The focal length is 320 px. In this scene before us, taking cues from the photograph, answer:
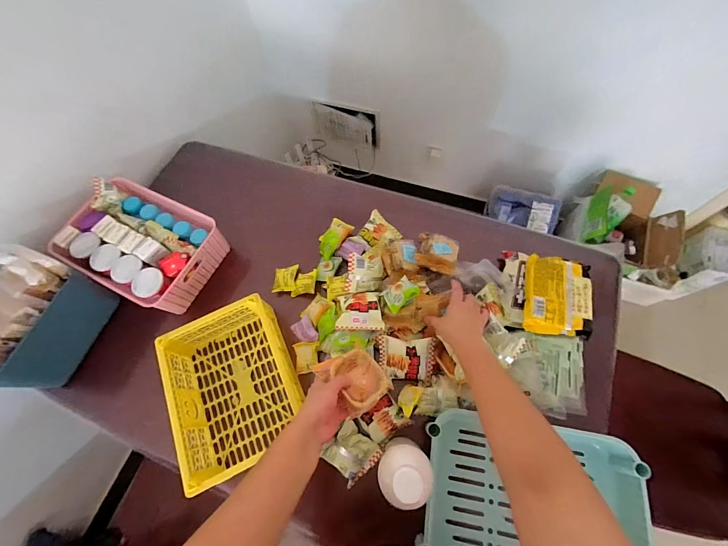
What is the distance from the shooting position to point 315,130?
1.43 meters

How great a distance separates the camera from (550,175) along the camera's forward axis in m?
1.26

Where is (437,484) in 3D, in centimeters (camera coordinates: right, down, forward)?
(13.7, 39.4, 59.7)

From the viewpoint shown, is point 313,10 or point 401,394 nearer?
point 401,394

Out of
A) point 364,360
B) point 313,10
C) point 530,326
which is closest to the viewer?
point 364,360

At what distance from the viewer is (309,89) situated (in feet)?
4.29

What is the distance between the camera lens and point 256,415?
66.2cm

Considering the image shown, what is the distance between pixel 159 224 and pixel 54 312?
26.5 cm

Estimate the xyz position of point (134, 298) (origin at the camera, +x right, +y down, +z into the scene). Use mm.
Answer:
(-478, 52, 668)

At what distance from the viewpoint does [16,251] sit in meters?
0.64

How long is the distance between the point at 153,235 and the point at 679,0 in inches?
68.65

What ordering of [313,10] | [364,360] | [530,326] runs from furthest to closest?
[313,10] > [530,326] > [364,360]

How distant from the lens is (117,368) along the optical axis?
2.659 feet

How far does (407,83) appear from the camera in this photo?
123.6cm

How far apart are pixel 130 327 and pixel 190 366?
0.892 feet

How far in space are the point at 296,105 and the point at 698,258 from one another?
1637mm

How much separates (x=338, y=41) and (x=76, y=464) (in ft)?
5.71

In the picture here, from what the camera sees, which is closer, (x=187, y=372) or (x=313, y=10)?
(x=187, y=372)

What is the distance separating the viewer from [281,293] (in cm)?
77.1

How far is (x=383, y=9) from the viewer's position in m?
1.11

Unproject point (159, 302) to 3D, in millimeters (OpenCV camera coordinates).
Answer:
(-429, 61, 670)

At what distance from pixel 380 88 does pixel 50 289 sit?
120.3cm

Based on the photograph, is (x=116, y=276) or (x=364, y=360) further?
(x=116, y=276)
